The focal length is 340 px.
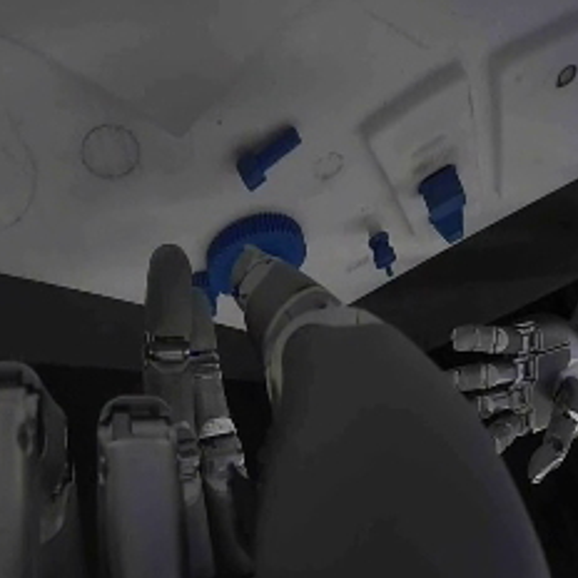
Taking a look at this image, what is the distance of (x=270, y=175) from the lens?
161 mm

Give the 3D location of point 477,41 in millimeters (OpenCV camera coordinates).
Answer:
(79, -89, 122)

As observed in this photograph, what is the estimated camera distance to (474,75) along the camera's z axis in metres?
0.136

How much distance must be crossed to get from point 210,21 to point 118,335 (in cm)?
20.1

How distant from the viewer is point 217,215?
171 mm

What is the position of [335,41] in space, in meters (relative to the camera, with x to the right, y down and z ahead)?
(0.017, -0.074, 0.114)

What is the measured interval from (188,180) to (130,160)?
0.027 m

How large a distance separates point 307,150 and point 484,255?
0.821 ft

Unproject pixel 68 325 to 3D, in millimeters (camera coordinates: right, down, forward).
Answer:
(-150, 14, 197)

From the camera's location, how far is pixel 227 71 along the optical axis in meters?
0.103

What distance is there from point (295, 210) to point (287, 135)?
50mm

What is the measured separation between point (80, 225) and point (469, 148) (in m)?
0.200

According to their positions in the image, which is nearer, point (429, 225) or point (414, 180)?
point (414, 180)

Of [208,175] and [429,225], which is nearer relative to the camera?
[208,175]

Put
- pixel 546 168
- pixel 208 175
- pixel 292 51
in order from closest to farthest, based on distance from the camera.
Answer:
pixel 292 51, pixel 208 175, pixel 546 168

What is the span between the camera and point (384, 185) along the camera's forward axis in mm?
189

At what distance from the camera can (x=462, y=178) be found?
0.188m

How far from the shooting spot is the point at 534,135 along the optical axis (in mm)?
166

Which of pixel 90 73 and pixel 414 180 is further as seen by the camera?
pixel 414 180

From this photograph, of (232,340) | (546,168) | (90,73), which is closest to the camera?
(90,73)

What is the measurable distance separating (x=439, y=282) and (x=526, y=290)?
0.261 meters

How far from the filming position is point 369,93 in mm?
137

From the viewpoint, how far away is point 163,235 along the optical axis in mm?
168
